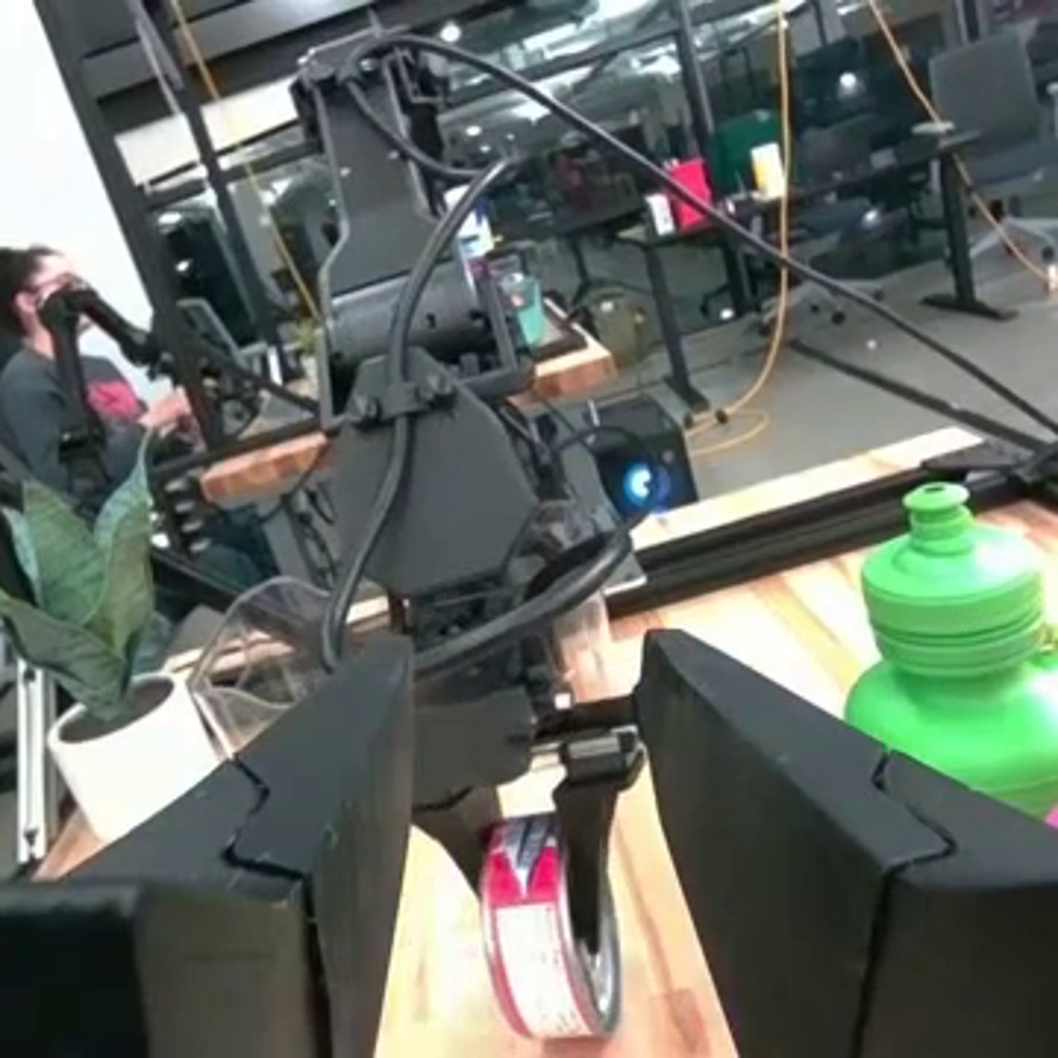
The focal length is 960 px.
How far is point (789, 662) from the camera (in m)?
0.577
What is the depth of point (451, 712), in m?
0.305
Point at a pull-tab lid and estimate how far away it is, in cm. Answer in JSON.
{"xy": [950, 577], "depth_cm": 25.8}
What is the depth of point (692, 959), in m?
0.398
